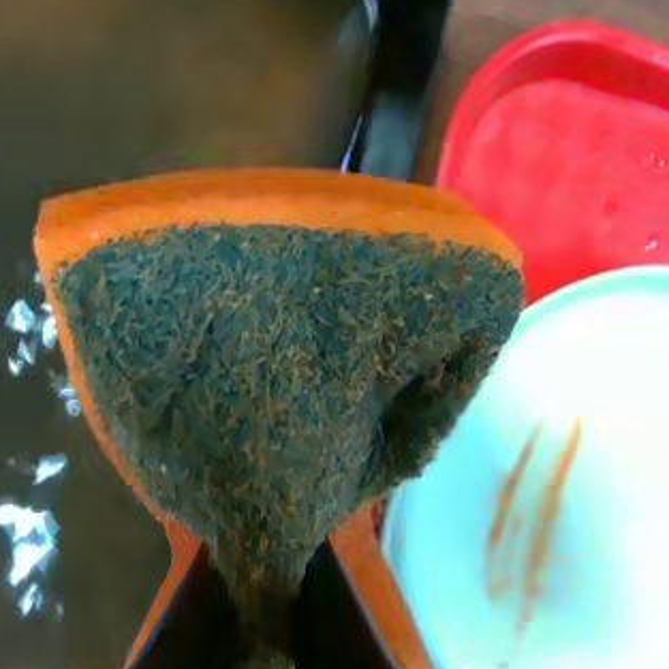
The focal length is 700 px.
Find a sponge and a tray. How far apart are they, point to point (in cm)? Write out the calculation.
Sponge: at (285, 302), depth ≈ 7.3 cm
Tray: at (638, 154), depth ≈ 24.3 cm
Offset in the image plane ≈ 14.0 cm
Depth offset = 24.3 - 7.3 = 17.0 cm
Straight-line distance = √(offset in the image plane² + depth offset²) = √(14.0² + 17.0²) = 22.0 cm
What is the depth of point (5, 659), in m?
0.21
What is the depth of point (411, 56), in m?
0.19
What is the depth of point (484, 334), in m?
0.08
